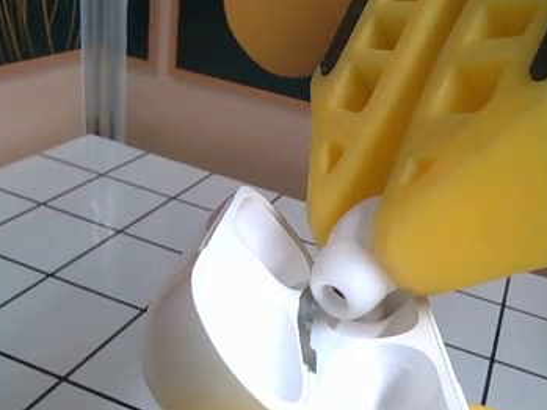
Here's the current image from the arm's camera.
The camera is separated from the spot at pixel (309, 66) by 31 in.
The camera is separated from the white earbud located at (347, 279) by 4 in.
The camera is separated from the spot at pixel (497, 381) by 20 in.
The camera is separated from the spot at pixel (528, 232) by 4 in.
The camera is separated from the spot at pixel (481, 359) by 21 in.
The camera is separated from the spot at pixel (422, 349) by 3 in.
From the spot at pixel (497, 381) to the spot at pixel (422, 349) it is 19 in.
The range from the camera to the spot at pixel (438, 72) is 4 in.
